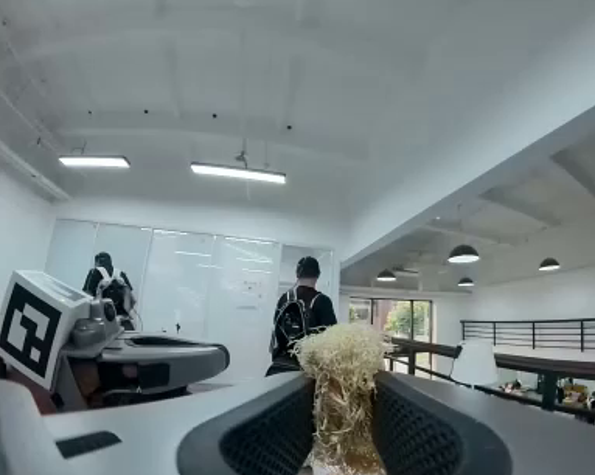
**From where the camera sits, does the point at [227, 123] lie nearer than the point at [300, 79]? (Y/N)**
N

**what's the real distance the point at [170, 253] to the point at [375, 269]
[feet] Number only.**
15.7

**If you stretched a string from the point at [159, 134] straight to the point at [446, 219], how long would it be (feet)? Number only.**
18.6

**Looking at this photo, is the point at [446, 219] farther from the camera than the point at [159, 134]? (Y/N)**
Y

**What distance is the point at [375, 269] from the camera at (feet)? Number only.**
19.9

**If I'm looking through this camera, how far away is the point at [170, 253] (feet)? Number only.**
12.3

